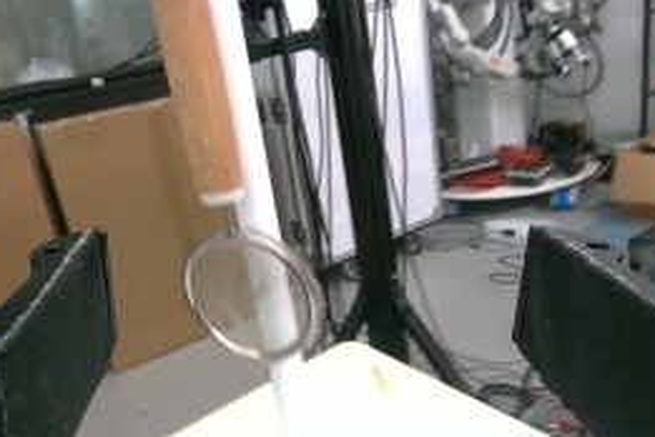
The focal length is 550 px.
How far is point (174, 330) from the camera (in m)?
2.119
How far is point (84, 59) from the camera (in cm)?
248.4
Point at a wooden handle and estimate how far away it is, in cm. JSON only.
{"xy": [189, 46], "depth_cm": 21.6}
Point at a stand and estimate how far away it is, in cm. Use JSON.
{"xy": [382, 307], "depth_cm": 145.9}
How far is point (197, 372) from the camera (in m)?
2.007
